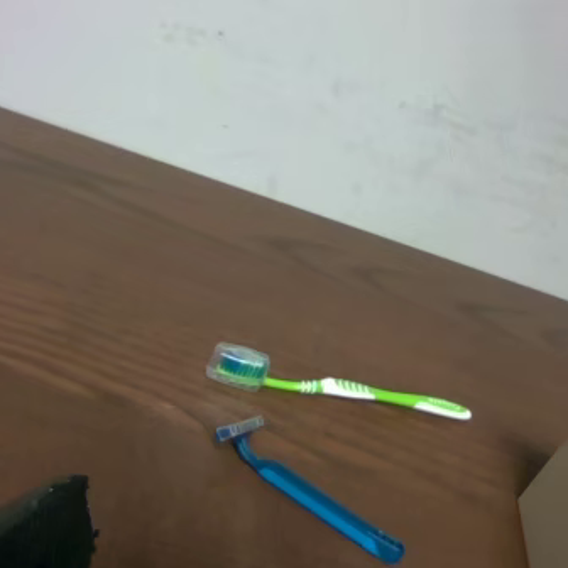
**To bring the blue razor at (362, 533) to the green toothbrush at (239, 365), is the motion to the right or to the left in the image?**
left

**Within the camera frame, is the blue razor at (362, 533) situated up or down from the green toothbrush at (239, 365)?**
down

